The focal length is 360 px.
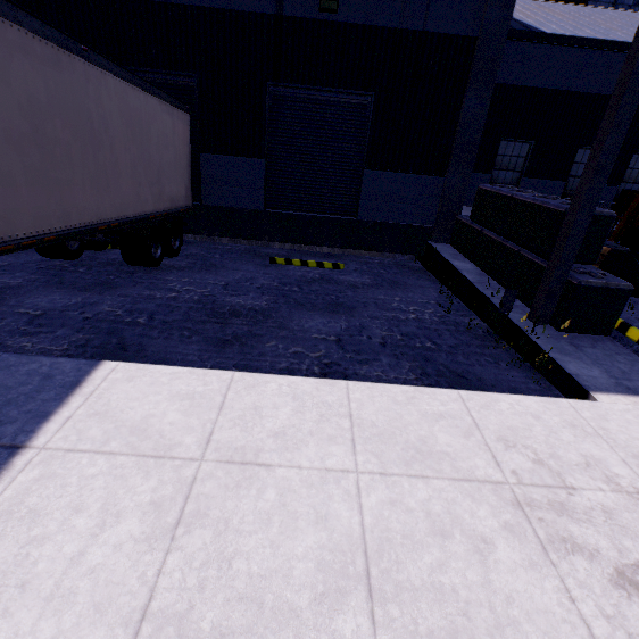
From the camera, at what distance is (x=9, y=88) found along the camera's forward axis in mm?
4303

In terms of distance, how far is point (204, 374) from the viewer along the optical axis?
155 inches

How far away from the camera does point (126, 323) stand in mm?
6029

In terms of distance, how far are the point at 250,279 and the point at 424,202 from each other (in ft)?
20.3

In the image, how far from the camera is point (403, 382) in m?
5.14

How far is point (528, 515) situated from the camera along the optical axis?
2.76m

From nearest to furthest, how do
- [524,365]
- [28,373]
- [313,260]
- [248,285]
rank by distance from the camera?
[28,373]
[524,365]
[248,285]
[313,260]

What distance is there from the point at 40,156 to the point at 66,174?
1.80 ft

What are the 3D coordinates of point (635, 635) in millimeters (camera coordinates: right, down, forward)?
(1808, 1808, 2127)

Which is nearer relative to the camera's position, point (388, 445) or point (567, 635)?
point (567, 635)

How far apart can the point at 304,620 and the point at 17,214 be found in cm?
547

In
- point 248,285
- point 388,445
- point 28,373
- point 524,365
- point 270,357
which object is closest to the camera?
point 388,445

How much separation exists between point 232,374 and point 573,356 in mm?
5138

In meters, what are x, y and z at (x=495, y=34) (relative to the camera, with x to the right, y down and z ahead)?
(4.55, -7.39, 9.39)

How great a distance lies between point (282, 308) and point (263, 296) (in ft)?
2.67

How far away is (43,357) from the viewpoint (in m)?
3.92

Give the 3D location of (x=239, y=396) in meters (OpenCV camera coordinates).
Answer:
(-0.81, 0.77, 3.66)

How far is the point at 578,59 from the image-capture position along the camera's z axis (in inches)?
580

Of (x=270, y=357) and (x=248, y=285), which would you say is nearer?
(x=270, y=357)

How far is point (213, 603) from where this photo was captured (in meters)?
2.05

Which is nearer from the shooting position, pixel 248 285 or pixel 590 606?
pixel 590 606

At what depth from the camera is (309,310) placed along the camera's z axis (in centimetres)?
737

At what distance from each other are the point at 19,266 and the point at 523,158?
19.1 metres
